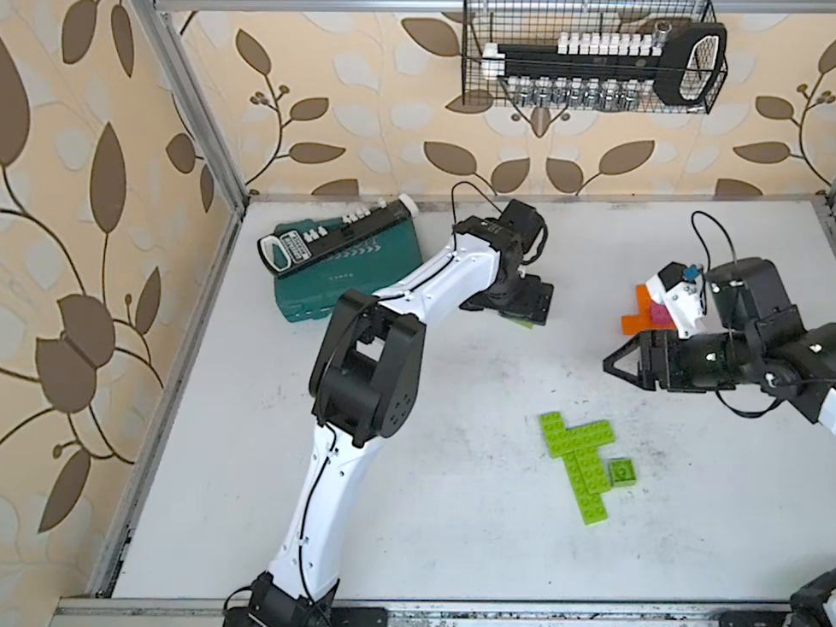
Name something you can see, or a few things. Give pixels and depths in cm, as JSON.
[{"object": "green lego brick", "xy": [592, 508], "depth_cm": 85.5}, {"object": "black bit holder on case", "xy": [280, 251], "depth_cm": 106.8}]
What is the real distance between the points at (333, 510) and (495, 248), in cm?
33.0
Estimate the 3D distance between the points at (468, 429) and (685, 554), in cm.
33.9
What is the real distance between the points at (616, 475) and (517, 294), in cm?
28.7
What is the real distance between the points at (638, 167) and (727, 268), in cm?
60.7
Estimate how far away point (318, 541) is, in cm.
63.7
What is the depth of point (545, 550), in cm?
82.5
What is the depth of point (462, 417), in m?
0.946
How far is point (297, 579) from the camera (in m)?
0.641
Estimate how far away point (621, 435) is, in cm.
92.7
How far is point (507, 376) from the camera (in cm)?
99.2
